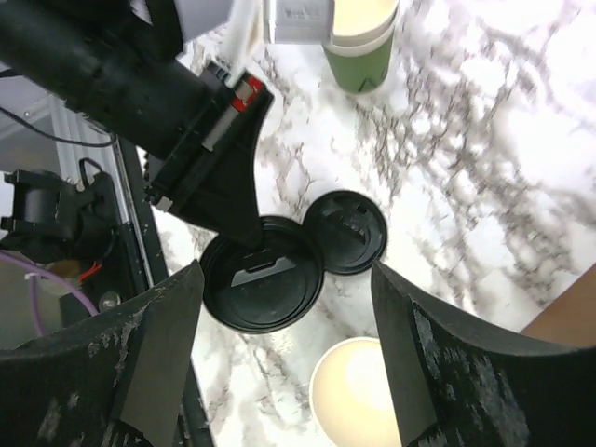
**Question:** Would the hand remain short of the lid @ (345, 223) following a 0.36 m forward move along its axis?
**Answer:** No.

**Question:** Would the hand remain short of the cup @ (348, 391) following a 0.01 m forward move along its axis?
**Answer:** Yes.

**Question:** Is the lid @ (345, 223) leftwards compared to the claw?
**Answer:** No.

**Question:** I need to line up with the cup @ (348, 391). How far sideways, in m?
**Answer:** 0.057 m right or so.

